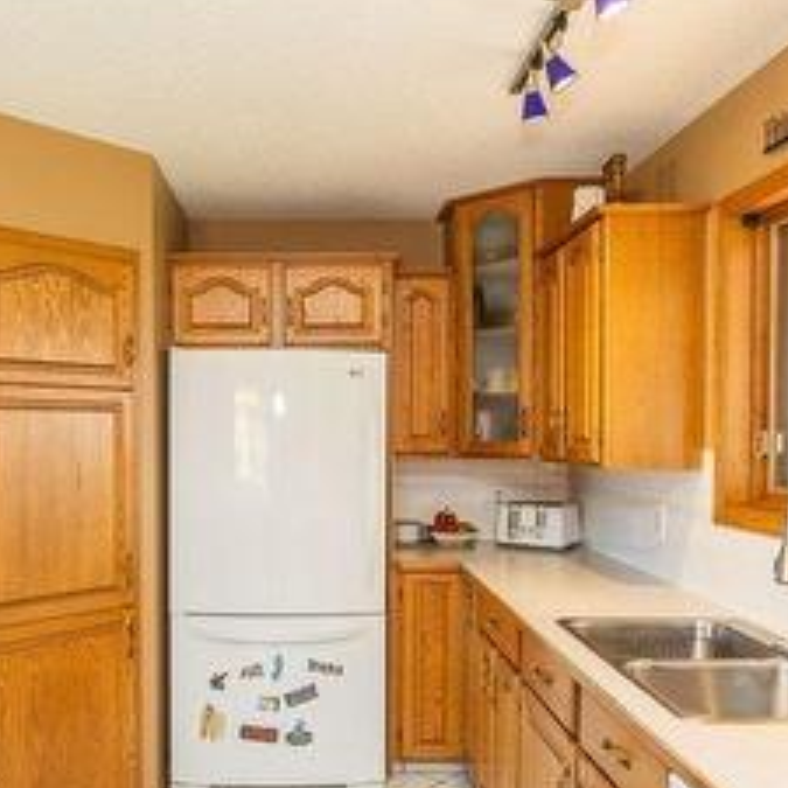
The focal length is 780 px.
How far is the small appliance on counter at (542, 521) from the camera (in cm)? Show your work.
Endpoints: (493, 523), (582, 527)
Actual span: about 38.4 cm
Span in pixels = sqrt((582 - 493)^2 + (527 - 523)^2) = 89 px
Distance from the camera = focal length * actual span / span in pixels = 780 * 38.4 / 89 = 336.5 cm
